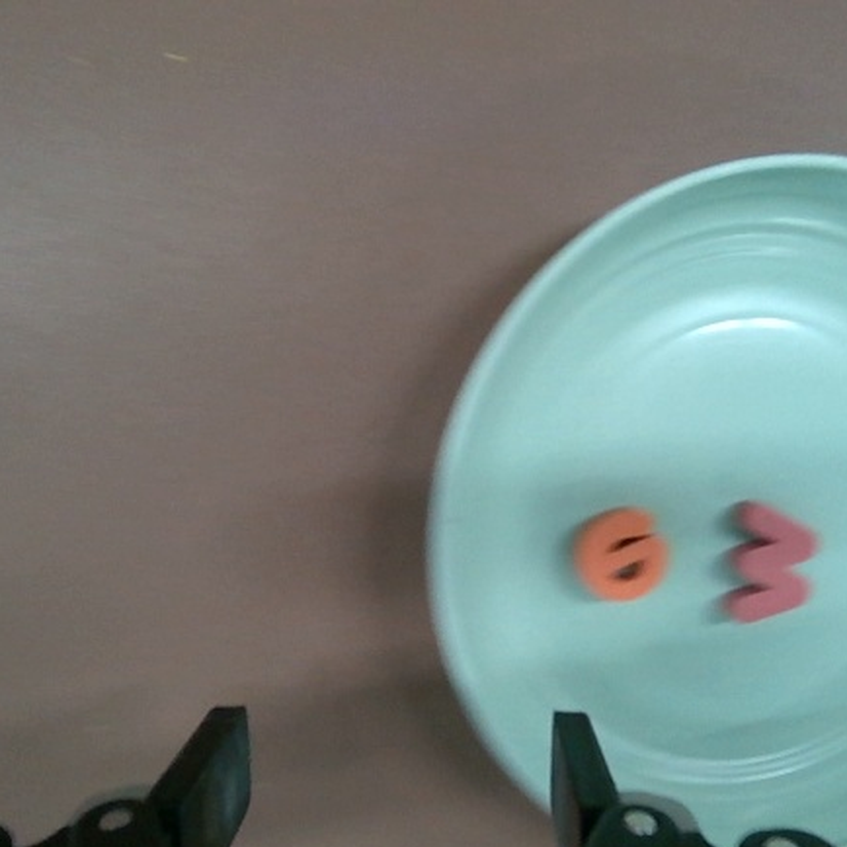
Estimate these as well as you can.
> I'm aiming for the round mint-green shallow plate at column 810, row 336: left or right from here?
Hmm, right.
> Robot self-check: advance 14 centimetres in gripper direction; still short of the round mint-green shallow plate?
No
